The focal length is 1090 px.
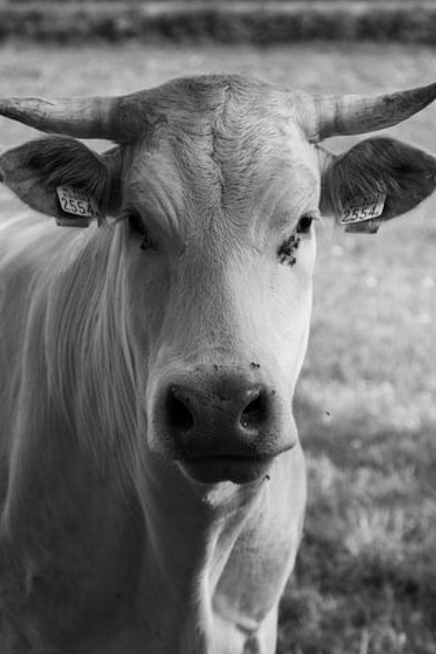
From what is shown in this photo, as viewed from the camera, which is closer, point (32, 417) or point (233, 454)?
point (233, 454)

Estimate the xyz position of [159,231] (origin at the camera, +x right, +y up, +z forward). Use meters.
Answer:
(-0.13, 0.21, 2.39)

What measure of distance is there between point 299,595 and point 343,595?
0.18 metres

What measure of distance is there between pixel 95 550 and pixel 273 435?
0.88m

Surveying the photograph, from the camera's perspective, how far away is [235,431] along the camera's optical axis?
215cm

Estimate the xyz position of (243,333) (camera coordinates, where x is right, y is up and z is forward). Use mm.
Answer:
(51, -14, 2188)

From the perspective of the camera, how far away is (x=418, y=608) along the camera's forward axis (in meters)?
4.26

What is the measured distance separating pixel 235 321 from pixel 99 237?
83cm

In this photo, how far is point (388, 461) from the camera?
17.5 ft

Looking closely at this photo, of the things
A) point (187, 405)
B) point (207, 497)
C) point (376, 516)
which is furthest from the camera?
point (376, 516)

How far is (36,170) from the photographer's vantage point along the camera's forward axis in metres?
2.61

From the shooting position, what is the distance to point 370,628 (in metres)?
4.12

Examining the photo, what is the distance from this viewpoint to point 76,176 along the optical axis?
263cm

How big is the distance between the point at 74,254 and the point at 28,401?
0.43 metres

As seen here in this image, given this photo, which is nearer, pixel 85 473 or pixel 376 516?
pixel 85 473

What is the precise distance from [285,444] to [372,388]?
400cm

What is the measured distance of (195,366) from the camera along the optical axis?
2.14 metres

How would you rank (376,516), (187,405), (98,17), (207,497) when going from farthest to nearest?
(98,17) → (376,516) → (207,497) → (187,405)

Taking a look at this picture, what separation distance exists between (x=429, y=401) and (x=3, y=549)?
3558 mm

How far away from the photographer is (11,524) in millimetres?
2898

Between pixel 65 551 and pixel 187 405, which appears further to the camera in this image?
pixel 65 551

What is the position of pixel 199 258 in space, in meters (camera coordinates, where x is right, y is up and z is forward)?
(-0.04, 0.14, 2.30)

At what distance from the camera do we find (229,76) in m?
2.62
